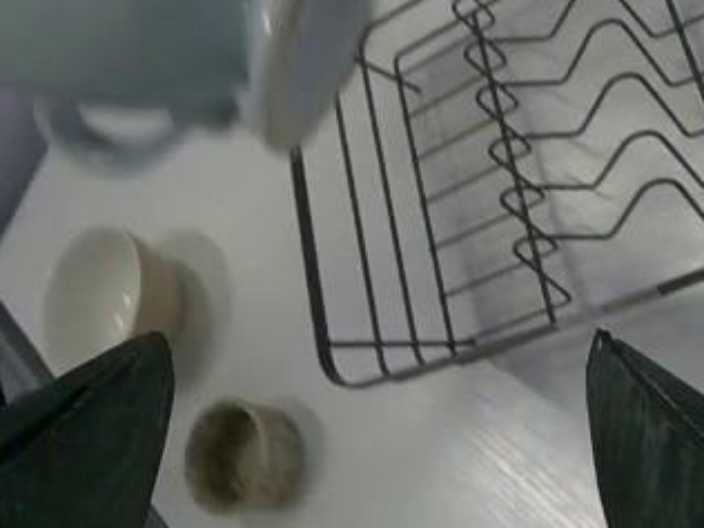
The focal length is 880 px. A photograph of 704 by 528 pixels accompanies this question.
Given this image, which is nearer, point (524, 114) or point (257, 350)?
point (524, 114)

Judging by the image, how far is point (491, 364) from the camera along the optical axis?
1.629 feet

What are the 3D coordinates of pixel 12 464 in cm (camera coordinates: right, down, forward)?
(-3.5, 2.1, 9.3)

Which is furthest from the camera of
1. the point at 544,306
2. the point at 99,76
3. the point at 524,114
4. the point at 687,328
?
the point at 524,114

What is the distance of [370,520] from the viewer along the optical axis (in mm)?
524

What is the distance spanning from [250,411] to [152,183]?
25.3 cm

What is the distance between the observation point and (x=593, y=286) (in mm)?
466

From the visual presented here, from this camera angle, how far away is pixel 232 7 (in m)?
0.205

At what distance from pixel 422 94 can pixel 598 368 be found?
450 millimetres

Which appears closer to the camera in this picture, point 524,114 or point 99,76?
point 99,76

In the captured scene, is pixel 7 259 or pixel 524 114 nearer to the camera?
pixel 524 114

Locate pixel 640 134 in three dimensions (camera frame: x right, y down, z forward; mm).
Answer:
(155, -70, 462)

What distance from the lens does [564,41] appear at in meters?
0.508

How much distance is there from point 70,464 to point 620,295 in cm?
39.0

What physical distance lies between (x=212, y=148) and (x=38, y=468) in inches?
23.85

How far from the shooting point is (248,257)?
63.9cm

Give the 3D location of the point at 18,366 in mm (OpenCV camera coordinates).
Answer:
(-288, 89, 780)

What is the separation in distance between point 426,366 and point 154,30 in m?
0.304

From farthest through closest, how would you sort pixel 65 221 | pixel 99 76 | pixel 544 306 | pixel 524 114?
pixel 65 221
pixel 524 114
pixel 544 306
pixel 99 76

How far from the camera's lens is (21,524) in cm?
9.5

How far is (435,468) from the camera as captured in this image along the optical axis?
0.504 m

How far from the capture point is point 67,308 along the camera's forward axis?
679mm

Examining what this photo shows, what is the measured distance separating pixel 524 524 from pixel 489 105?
24.6cm
